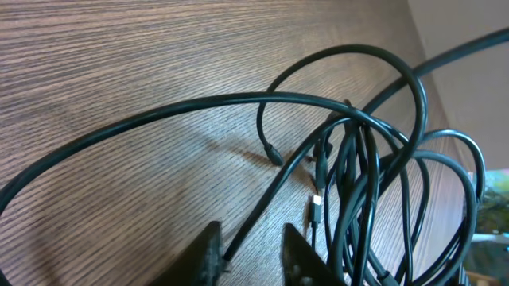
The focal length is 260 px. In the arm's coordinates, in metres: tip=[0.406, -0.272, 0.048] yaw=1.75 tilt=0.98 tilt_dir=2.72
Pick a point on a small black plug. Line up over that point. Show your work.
Small black plug: pixel (274, 156)
Where the gripper would land: (178, 230)
Offset right in the picture ≈ 0.068 m
Offset up in the picture ≈ 0.053 m
Picture right, in the arm's axes = (cos(yaw), sin(yaw)) = (cos(1.75), sin(1.75)) = (-0.178, 0.984)
Picture up, in the arm's axes = (-sin(yaw), cos(yaw)) = (-0.984, -0.178)
Move = offset right · picture right + offset up · picture up = 0.068 · (-0.178, 0.984) + 0.053 · (-0.984, -0.178) = (-0.064, 0.057) m
New position = tip + move = (0.406, -0.272) + (-0.064, 0.057) = (0.342, -0.215) m
Length of the move = √((-0.064)² + 0.057²) = 0.086 m
Lined up to begin with (within 0.02 m)? 0.086 ≥ 0.02, so no
